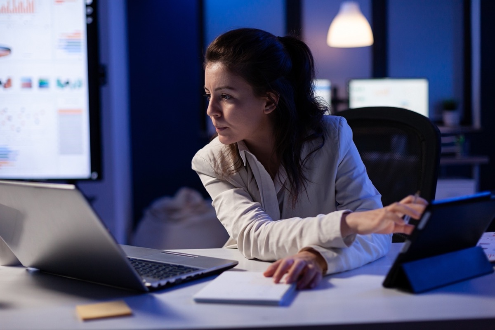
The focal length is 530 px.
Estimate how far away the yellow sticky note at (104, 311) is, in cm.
74.6
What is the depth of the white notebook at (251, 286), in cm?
80.0
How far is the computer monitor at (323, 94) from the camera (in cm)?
406.6
